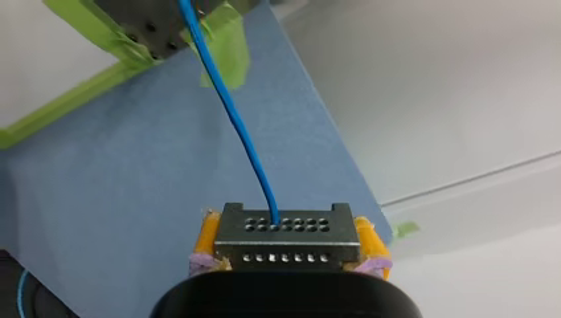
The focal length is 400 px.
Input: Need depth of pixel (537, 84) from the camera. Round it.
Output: 27 in
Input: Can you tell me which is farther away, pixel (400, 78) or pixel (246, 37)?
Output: Pixel (400, 78)
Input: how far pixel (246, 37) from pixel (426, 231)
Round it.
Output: 20 in
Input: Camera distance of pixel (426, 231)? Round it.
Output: 32 in
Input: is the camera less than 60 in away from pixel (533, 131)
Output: Yes
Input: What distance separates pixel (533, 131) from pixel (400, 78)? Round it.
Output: 9 in
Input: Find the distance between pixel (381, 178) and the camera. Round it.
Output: 30 in
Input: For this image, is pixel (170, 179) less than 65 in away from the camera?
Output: Yes
